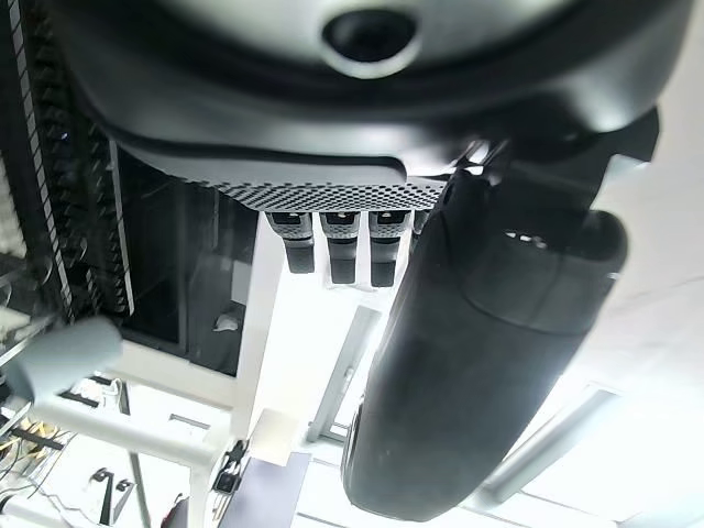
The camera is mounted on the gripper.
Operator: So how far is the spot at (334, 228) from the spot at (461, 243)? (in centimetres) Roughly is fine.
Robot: around 11 centimetres
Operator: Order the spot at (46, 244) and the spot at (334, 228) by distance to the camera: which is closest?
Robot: the spot at (334, 228)
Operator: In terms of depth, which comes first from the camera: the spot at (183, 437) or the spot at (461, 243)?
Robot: the spot at (461, 243)
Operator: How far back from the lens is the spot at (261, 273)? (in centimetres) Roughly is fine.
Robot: around 44 centimetres
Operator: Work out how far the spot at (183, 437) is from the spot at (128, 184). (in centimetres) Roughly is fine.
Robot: around 57 centimetres
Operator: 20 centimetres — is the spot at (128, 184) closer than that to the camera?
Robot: no
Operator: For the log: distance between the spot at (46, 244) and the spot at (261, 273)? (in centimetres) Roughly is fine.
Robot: around 31 centimetres
